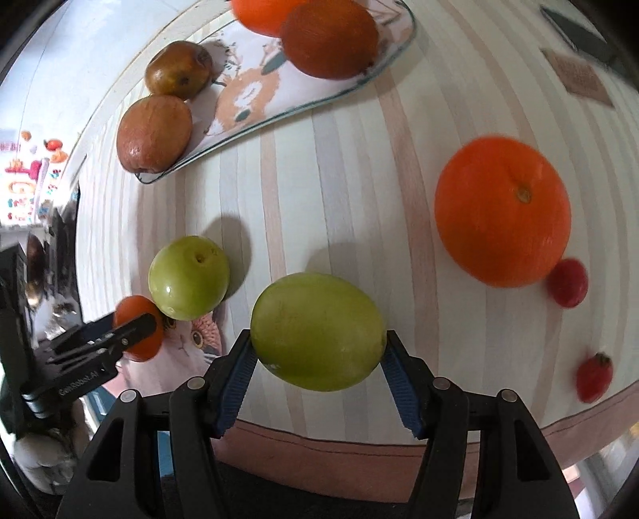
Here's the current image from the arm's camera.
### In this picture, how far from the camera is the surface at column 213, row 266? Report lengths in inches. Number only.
5.4

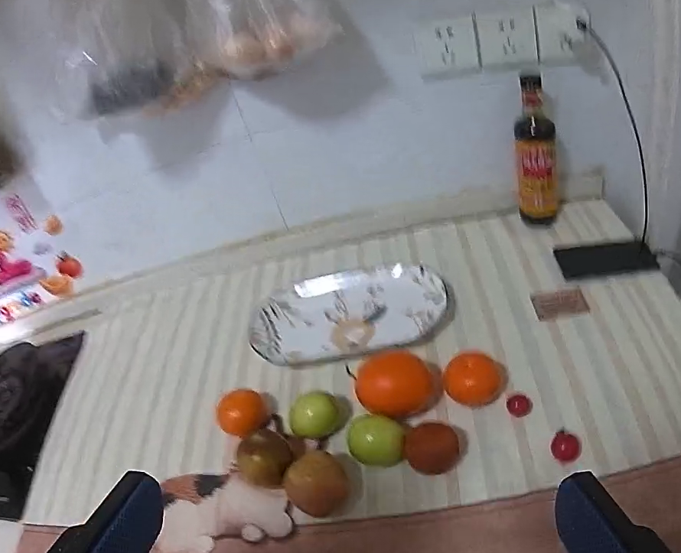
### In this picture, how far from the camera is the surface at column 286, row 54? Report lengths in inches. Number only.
20.0

